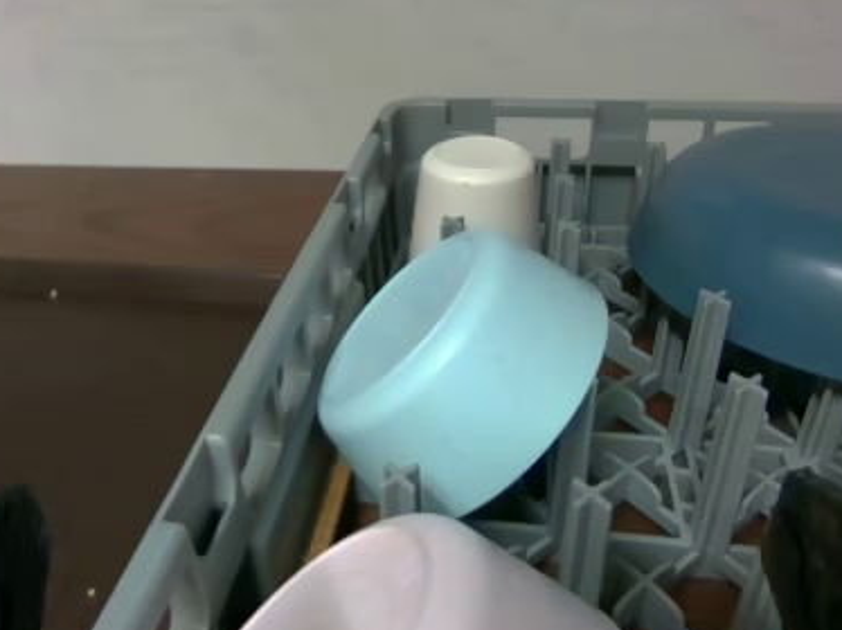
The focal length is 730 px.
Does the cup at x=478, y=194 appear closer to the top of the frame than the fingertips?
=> Yes.
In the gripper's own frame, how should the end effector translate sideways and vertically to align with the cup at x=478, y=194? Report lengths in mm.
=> Go 38 mm right and 38 mm down.
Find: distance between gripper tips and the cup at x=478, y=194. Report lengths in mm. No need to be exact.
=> Looks like 262 mm.
